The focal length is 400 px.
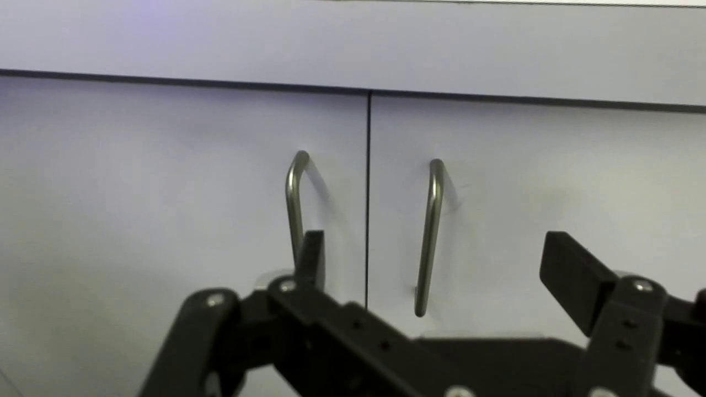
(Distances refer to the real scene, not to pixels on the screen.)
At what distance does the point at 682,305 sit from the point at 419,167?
14.9cm

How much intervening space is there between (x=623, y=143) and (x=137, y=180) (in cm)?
30.7

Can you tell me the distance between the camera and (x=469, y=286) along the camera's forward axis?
29.9 cm

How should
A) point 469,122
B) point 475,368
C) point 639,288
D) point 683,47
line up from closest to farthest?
point 475,368 < point 639,288 < point 683,47 < point 469,122

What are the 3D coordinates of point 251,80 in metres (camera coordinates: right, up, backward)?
(-0.054, 0.063, -0.212)

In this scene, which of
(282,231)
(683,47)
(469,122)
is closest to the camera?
(683,47)

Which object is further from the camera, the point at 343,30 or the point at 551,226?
the point at 551,226

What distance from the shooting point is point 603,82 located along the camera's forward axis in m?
0.183

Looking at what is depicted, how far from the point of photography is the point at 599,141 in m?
0.219

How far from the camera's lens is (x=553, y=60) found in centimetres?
18.1

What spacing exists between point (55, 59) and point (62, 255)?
20.1 centimetres

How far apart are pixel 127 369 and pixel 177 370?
18.56 inches

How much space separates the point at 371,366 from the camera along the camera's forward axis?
79 mm

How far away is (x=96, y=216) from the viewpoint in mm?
316

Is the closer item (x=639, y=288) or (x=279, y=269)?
(x=639, y=288)

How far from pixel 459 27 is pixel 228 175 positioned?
0.565 ft

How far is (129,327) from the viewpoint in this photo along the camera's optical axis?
0.408 m

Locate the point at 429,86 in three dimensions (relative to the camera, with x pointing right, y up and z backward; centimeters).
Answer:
(3.6, 5.5, -19.6)

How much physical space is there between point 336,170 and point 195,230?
12.9cm

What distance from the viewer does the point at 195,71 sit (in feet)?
0.703

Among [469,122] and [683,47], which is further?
[469,122]

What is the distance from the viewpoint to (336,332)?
88mm

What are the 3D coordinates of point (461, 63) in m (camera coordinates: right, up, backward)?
(0.049, 0.064, -0.188)
